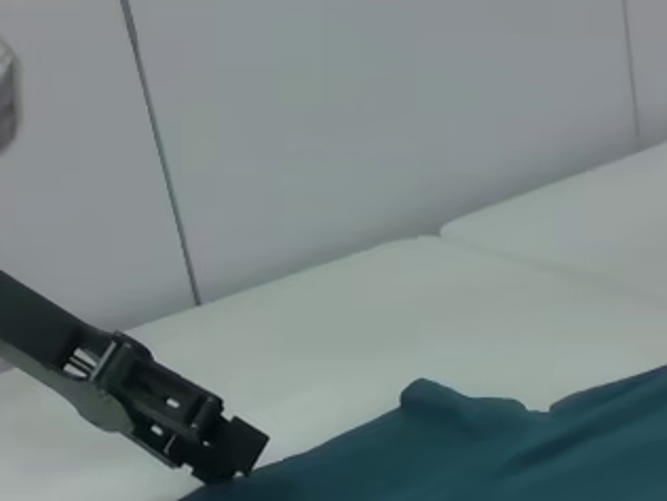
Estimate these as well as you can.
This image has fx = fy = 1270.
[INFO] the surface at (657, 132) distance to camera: 1.048 m.
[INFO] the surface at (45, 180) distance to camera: 0.862 m.
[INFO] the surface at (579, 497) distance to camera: 0.520 m.
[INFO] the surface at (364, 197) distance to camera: 0.956 m.
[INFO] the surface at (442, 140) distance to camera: 0.972 m.
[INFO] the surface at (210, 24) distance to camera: 0.883 m.
